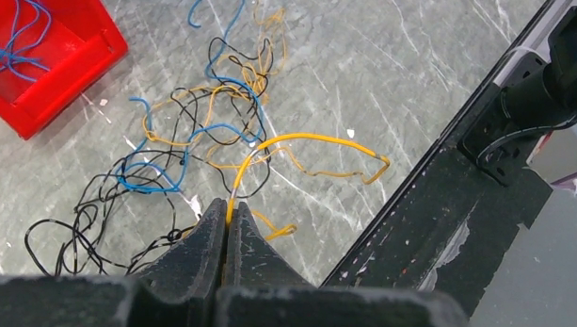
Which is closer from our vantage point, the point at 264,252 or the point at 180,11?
the point at 264,252

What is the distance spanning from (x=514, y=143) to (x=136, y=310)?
1.681 ft

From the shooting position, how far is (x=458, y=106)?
1.598 ft

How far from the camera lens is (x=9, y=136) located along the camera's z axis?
0.32 m

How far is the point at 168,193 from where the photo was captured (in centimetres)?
34.7

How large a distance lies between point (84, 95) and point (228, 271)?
0.33m

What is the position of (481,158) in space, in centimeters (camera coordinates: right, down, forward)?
(20.4, -0.5, 45.3)

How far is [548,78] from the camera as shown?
434 mm

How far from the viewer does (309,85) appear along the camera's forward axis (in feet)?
1.42

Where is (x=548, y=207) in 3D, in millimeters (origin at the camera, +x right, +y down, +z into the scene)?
(281, 48, 469)

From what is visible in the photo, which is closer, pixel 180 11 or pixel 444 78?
pixel 180 11

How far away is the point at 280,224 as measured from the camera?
1.212ft

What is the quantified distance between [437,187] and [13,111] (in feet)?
1.29

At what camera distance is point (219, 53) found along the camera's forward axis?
1.350 feet

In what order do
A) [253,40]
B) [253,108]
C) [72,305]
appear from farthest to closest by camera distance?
[253,40] > [253,108] > [72,305]

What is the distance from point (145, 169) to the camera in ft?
1.14

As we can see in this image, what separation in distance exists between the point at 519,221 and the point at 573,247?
69mm

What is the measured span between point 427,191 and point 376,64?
0.502 feet

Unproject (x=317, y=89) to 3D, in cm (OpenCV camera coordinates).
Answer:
(3.0, -7.9, 43.5)

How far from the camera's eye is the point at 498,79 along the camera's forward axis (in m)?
0.52

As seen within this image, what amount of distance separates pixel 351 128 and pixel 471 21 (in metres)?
0.26

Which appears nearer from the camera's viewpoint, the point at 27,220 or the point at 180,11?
the point at 27,220

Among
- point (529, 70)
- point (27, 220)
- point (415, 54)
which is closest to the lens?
point (27, 220)
